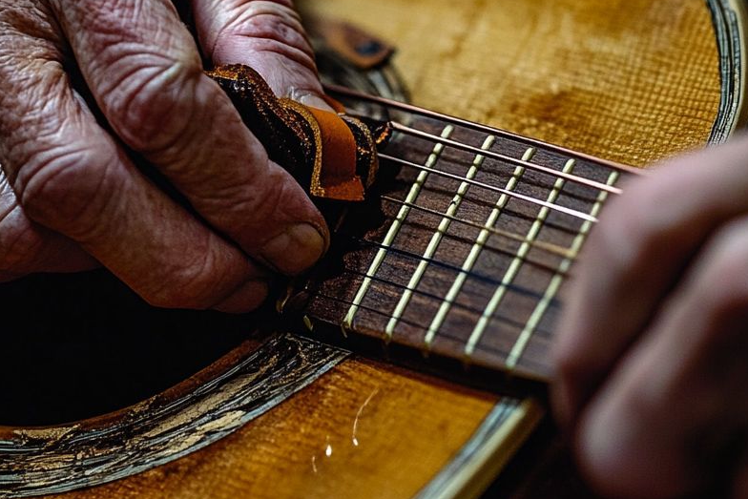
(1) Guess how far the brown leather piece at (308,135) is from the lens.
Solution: 11.8 inches.
